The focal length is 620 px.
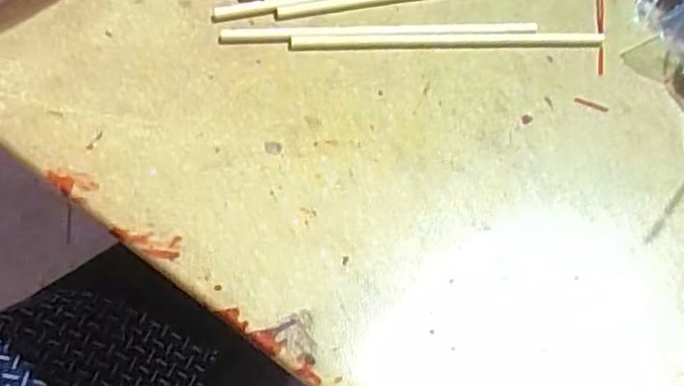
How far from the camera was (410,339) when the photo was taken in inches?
9.17

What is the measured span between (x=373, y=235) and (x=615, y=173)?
4.40 inches

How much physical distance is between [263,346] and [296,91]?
116 millimetres

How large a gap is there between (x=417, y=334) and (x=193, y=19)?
0.181 m

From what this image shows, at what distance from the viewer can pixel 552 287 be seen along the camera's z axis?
0.807 feet

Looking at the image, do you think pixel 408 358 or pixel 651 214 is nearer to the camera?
pixel 408 358

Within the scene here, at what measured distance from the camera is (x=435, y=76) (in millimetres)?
289

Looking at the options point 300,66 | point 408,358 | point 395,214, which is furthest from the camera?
point 300,66

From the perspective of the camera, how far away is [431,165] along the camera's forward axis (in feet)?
0.879

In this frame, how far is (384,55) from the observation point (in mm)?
295

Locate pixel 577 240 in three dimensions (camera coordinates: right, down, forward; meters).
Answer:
(0.097, 0.020, 0.255)

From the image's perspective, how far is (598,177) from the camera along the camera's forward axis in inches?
10.62

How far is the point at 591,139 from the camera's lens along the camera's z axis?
27.9 centimetres

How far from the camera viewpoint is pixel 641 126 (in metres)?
0.284

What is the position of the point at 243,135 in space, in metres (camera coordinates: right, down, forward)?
(-0.043, -0.025, 0.269)

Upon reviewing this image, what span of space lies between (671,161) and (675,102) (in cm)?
3.3

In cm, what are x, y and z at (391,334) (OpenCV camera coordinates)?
(1.9, 5.3, 23.3)

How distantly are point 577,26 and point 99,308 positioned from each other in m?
0.351

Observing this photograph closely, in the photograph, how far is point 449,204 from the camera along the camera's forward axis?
25.9 cm

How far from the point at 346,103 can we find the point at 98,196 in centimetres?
11.3

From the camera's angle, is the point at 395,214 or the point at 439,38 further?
the point at 439,38

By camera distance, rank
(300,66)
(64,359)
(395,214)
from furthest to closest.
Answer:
1. (64,359)
2. (300,66)
3. (395,214)

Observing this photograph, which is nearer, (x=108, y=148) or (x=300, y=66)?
(x=108, y=148)
